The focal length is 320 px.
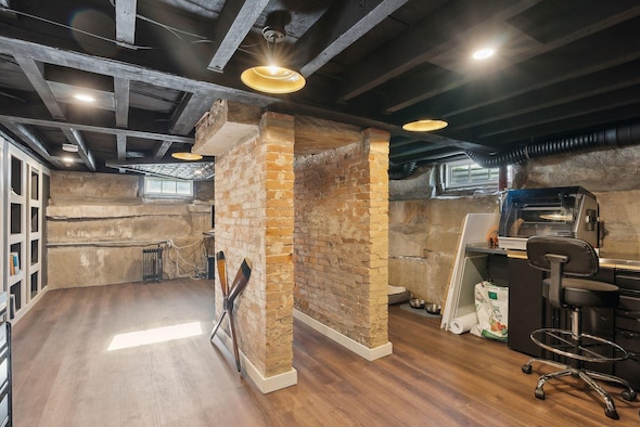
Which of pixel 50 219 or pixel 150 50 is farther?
pixel 50 219

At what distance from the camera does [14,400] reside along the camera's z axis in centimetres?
238

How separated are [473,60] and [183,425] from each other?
309cm

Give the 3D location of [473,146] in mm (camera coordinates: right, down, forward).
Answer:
(1927, -834, 3988)

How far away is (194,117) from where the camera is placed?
3060 millimetres

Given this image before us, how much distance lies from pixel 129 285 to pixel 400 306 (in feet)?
17.7

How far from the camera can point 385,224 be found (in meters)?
3.17

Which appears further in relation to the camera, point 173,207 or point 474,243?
point 173,207

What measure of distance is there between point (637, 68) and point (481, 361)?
2.65m

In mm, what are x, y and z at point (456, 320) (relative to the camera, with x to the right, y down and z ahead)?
(1627, 1279, 3758)

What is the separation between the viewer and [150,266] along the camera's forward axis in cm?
696

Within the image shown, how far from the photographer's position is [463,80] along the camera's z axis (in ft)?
7.50

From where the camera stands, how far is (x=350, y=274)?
10.8ft

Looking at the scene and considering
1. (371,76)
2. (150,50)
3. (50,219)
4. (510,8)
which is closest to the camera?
(510,8)

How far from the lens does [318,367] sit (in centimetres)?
290

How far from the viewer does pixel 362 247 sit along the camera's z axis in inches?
124

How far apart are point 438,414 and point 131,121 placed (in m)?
3.93

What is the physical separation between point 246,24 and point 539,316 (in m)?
3.51

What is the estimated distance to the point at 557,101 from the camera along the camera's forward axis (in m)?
2.67

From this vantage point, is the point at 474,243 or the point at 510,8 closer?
the point at 510,8

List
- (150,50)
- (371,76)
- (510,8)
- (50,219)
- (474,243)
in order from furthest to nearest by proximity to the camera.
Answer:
(50,219) → (474,243) → (371,76) → (150,50) → (510,8)

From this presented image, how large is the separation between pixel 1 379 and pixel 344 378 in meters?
2.22

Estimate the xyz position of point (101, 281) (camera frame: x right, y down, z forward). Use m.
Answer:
(-4.54, 1.41, 6.55)
